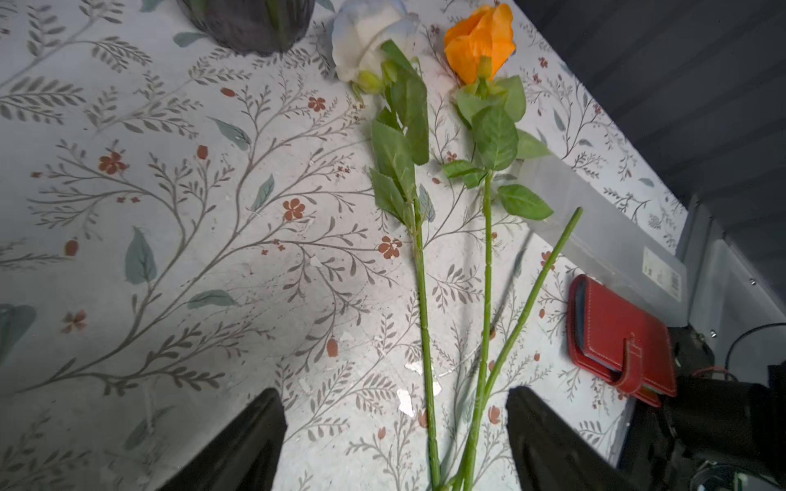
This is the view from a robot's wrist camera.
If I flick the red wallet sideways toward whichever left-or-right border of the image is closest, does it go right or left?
right
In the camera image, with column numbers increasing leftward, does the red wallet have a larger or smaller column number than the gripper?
smaller
